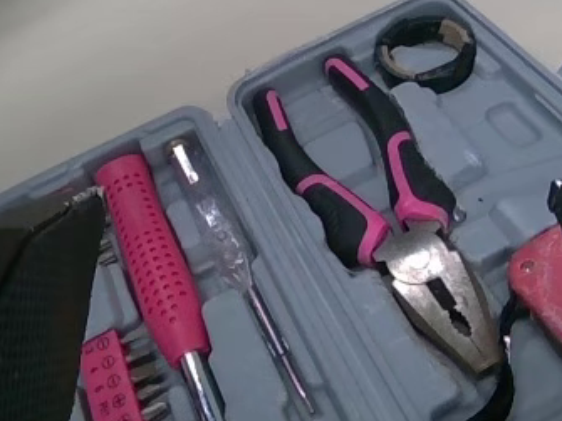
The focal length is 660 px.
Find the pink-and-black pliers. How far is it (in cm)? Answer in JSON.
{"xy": [435, 287], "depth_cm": 22.2}
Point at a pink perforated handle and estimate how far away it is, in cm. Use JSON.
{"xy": [158, 274], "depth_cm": 24.6}
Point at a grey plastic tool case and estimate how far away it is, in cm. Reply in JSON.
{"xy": [517, 128], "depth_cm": 26.1}
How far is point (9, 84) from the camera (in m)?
0.373
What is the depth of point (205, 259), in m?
0.255
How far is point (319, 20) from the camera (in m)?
0.348
